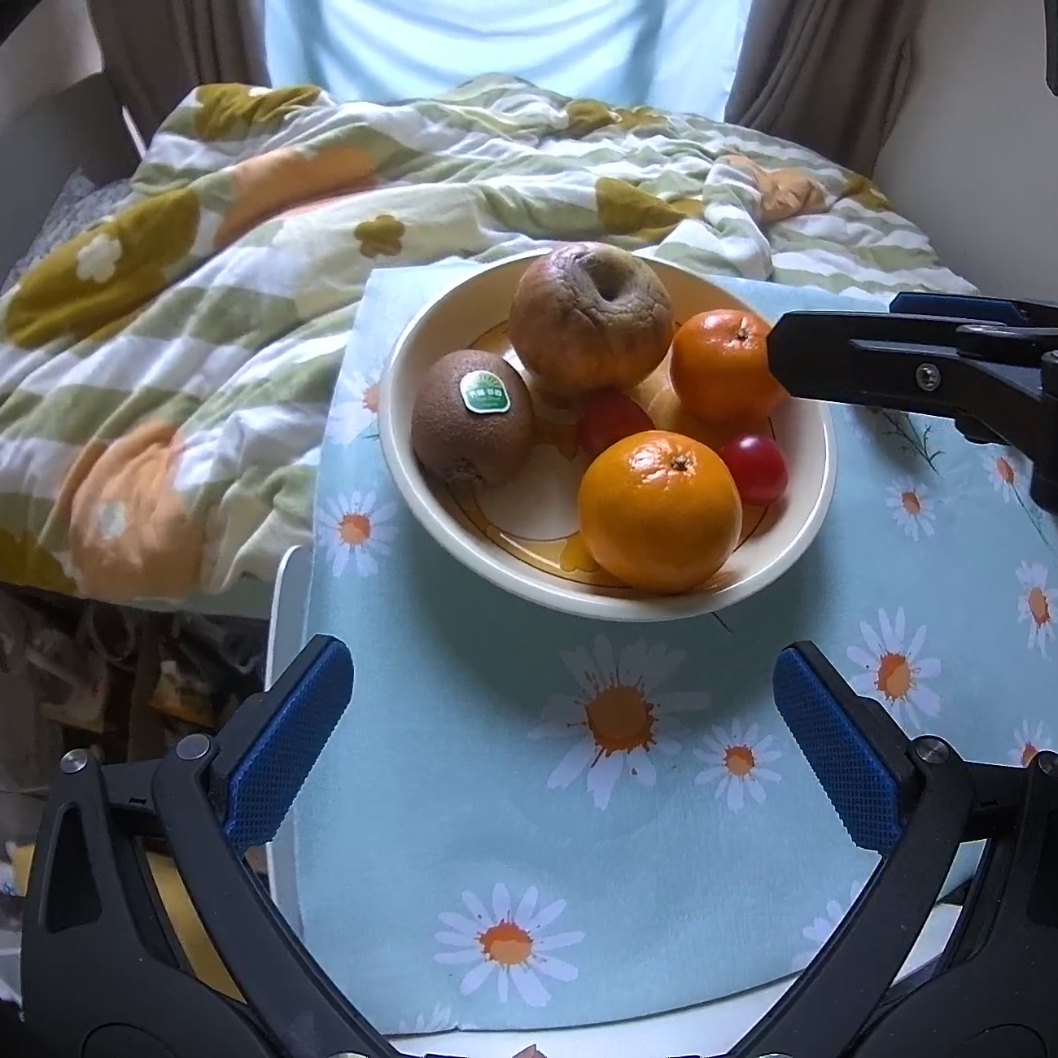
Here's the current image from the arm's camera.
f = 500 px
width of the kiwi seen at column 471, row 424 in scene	4.7 centimetres
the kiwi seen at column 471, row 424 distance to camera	17.9 centimetres
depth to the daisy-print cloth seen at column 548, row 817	15.3 centimetres
